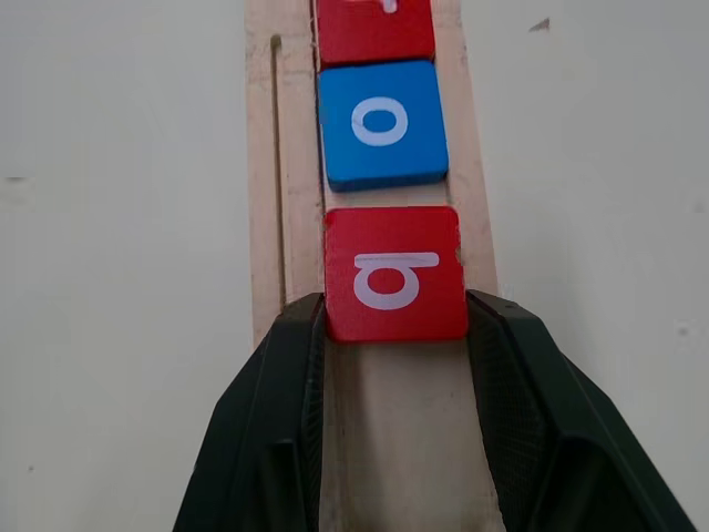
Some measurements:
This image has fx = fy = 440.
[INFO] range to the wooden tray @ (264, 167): 11.6 cm
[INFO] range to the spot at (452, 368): 10.3 cm
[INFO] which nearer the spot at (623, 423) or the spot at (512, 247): the spot at (623, 423)
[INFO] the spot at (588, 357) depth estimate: 11.1 cm
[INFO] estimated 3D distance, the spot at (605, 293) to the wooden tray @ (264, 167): 9.6 cm
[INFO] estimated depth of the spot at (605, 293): 11.5 cm
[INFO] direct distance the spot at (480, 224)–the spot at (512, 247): 1.0 cm
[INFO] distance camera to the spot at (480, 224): 11.4 cm
